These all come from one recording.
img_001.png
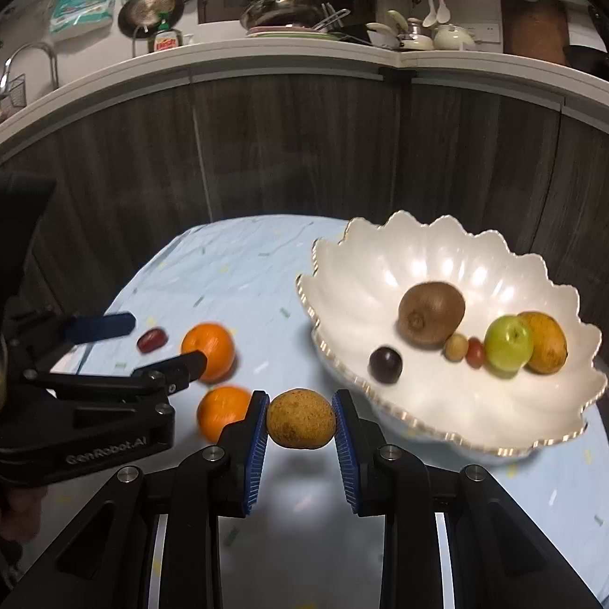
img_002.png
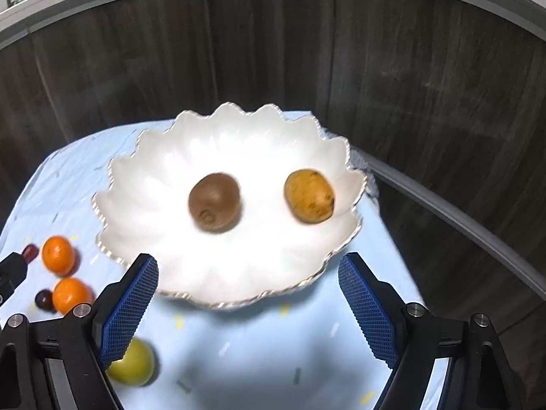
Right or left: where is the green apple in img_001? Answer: Right
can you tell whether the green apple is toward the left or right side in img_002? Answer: Left
